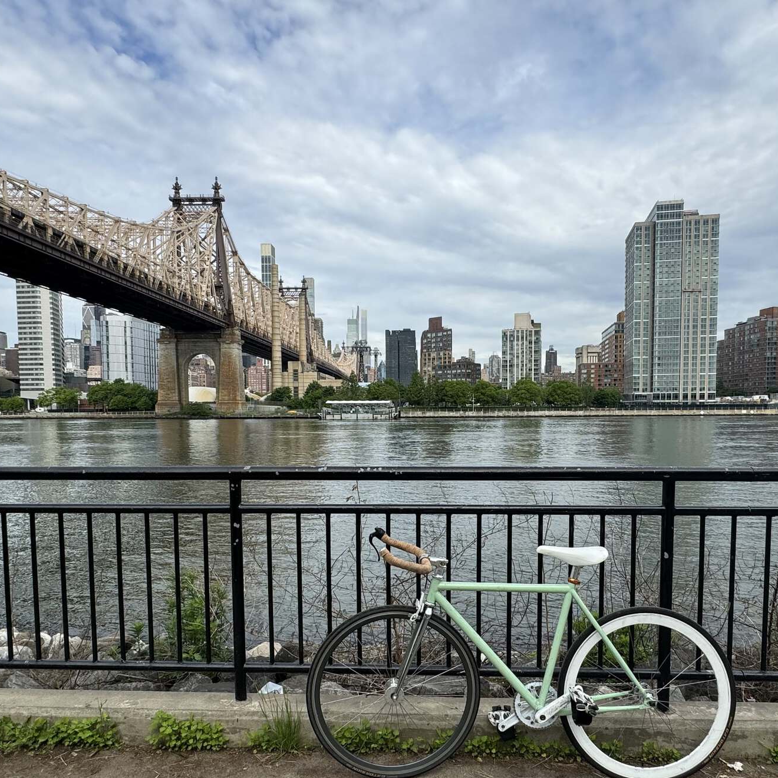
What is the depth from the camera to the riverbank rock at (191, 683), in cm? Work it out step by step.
Edges: (172, 684), (212, 684)
Real size across the line of sight: about 30.6 cm
Size in the image = 212 - 172 = 40 px
Focal length: about 680 px
Distance = focal length * real size / size in the image = 680 * 30.6 / 40 = 520.2 cm
